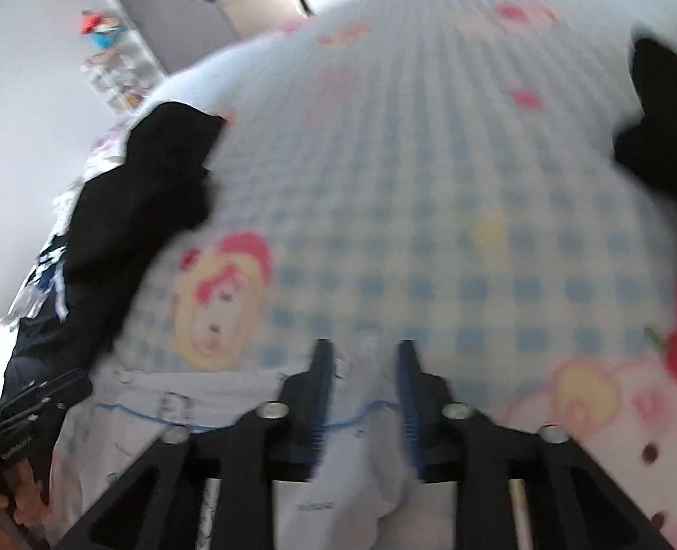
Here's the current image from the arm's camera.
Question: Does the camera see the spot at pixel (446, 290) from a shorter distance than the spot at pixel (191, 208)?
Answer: Yes.

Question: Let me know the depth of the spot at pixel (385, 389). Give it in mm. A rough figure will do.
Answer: Around 144 millimetres.

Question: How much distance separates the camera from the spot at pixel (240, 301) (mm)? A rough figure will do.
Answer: Around 222 millimetres.

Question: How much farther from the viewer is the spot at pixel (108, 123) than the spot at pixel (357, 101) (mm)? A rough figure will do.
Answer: Around 1448 millimetres.

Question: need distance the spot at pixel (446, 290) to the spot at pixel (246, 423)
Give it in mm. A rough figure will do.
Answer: Around 123 millimetres.

